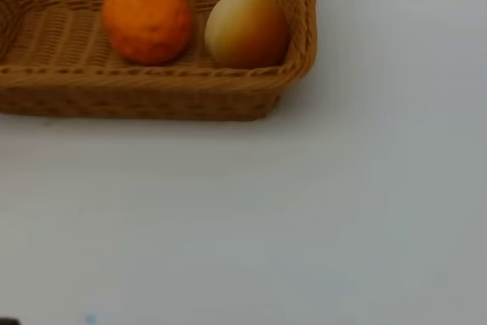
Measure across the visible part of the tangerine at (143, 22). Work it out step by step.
True size ~ 7.2 cm
Edges: (108, 37), (188, 5)
Apparent size = sqrt((188 - 108)**2 + (37 - 5)**2) = 86 px
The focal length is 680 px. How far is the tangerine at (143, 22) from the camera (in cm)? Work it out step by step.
Distance = focal length * true size / apparent size = 680 * 7.2 / 86 = 56.9 cm
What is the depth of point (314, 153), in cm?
53.3
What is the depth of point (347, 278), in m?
0.45
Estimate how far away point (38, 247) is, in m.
0.47
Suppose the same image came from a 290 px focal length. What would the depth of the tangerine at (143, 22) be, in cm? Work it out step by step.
Distance = focal length * true size / apparent size = 290 * 7.2 / 86 = 24.3 cm
